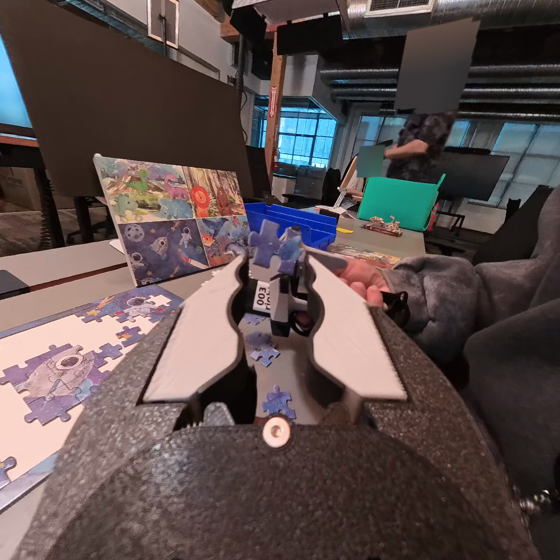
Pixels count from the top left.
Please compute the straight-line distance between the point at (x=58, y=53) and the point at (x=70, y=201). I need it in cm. 364.9
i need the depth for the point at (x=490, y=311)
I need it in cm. 26.5
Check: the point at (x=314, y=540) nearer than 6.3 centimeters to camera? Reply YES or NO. YES
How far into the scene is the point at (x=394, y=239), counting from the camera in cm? 108.1
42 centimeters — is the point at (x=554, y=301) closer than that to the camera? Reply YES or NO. YES
